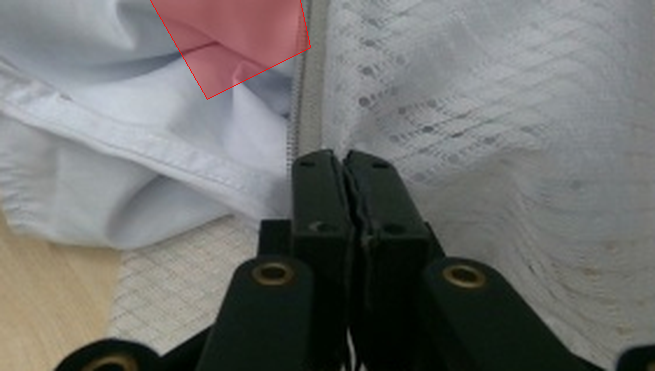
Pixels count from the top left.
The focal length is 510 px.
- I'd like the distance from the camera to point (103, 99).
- 16.0 cm
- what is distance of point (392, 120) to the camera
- 12.6 cm
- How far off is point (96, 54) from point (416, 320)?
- 13.9 cm
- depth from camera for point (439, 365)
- 7.0 cm
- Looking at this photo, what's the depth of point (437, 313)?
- 6.6 cm
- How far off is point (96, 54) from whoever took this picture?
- 16.1 cm
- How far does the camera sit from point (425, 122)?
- 12.8 cm
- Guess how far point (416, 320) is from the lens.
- 7.6 cm
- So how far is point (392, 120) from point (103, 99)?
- 9.7 cm
